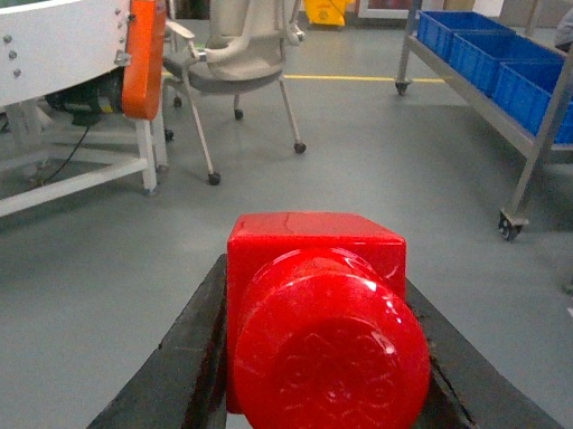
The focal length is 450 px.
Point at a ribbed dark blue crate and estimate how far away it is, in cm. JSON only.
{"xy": [478, 57], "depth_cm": 197.6}
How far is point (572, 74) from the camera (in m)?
1.37
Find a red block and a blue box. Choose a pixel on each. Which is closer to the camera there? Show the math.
Red block: at (328, 345), depth ≈ 6.1 cm
Blue box: at (438, 27), depth ≈ 239.7 cm
Depths: 6.1 < 239.7
Answer: red block
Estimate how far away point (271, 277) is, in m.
0.07
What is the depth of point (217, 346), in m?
0.07
